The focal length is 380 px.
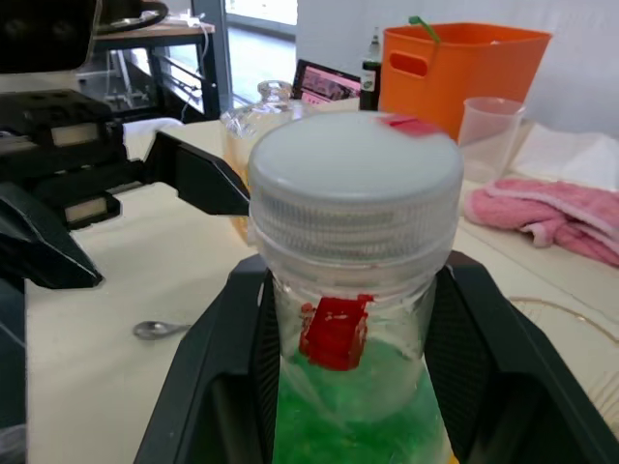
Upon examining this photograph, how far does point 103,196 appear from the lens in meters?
0.168

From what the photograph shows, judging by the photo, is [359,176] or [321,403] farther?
[321,403]

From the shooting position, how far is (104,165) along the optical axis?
6.53 inches

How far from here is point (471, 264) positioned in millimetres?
75

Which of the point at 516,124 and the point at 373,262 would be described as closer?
the point at 373,262

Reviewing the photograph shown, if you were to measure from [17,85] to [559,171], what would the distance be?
1.976ft

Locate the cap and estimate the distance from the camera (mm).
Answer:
(355,178), 59 mm

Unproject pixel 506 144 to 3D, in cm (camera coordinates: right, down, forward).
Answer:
(24.9, -10.9, 47.3)

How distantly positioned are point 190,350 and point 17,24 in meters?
0.139

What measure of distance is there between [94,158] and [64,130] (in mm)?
16

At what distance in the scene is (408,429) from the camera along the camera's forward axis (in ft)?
0.301

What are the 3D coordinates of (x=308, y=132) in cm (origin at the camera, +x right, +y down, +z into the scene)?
(0.0, -1.9, 7.3)

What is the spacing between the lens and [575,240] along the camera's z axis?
1.217ft

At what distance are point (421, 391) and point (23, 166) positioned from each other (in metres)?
0.155

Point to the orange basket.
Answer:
(463, 72)

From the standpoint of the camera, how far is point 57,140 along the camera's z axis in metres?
0.146

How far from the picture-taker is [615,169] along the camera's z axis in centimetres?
50.8

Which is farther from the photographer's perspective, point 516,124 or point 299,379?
point 516,124

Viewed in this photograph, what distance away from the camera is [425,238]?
0.202ft
